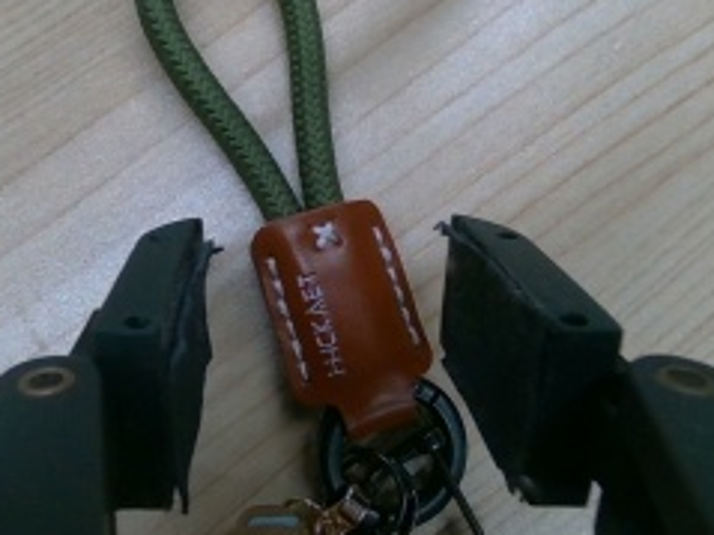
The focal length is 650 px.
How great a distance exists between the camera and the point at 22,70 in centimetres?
11.9

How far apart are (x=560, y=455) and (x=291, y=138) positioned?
7.4cm

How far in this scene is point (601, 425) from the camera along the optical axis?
78mm

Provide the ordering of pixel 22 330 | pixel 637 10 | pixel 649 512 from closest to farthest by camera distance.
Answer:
pixel 649 512, pixel 22 330, pixel 637 10

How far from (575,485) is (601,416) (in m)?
0.01

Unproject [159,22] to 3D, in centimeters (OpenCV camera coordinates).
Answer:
(-3.7, -4.7, 11.7)

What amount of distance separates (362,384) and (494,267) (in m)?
0.04

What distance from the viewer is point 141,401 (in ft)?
0.23

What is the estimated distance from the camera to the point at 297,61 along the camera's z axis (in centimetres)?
12.3

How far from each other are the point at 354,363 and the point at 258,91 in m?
0.06

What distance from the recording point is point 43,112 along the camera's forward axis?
0.12 m

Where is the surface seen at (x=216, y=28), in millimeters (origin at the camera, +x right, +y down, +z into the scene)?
(-28, -48, 125)

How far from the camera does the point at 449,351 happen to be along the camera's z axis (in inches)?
4.47

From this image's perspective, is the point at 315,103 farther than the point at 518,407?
Yes

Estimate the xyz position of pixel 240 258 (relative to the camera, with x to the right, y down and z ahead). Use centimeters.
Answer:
(-2.2, -0.2, 12.2)

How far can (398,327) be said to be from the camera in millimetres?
116

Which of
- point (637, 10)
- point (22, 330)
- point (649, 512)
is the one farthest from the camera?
point (637, 10)

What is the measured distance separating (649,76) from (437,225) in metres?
0.05

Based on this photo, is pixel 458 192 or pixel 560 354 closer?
pixel 560 354

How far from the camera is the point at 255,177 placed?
0.12 metres

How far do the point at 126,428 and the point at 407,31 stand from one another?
0.312 ft

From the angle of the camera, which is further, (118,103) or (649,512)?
(118,103)

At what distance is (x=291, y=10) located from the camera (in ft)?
0.40
